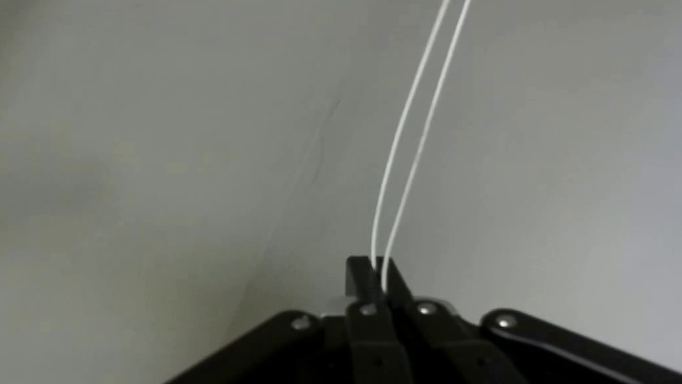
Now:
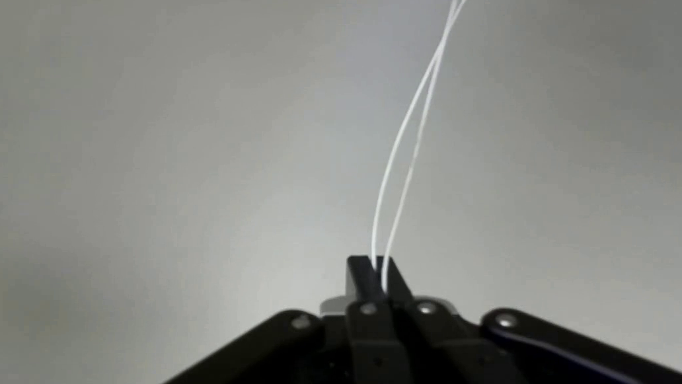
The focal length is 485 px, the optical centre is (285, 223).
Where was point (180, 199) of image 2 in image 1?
[499, 237]
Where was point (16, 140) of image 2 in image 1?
[331, 172]
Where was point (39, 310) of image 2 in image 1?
hidden
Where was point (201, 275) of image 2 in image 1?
hidden
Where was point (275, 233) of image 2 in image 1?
[618, 283]
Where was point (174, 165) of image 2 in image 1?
[491, 200]
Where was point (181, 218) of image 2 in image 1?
[500, 258]
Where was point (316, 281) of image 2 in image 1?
[675, 347]
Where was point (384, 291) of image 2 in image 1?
on the gripper
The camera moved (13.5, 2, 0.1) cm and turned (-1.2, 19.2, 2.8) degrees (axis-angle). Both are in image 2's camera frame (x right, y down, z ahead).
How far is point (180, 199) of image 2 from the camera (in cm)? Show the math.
In image 1: (499, 237)
Lens distortion: small
Corrected for the turn = (499, 237) rotated by (1.2, -19.2, -2.8) degrees = (324, 220)
Parallax in x = 324 - 180 = 144 px
Pixels from centre = 324 - 285 = 39 px
Depth = (focal length * move right - pixels from centre * move ahead) / parallax = (485 * 13.5 - 39 * 0.1) / 144 = (6547.5 - 3.9) / 144 = 6543.6 / 144 = 45.4 cm
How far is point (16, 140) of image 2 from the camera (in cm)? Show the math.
In image 1: (331, 172)
Lens distortion: small
Corrected for the turn = (331, 172) rotated by (1.2, -19.2, -2.8) degrees = (163, 162)
Parallax in x = 163 - 16 = 147 px
Pixels from centre = 163 - 285 = -122 px
Depth = (focal length * move right - pixels from centre * move ahead) / parallax = (485 * 13.5 - (-122) * 0.1) / 147 = (6547.5 - (-12.2)) / 147 = 6559.7 / 147 = 44.6 cm
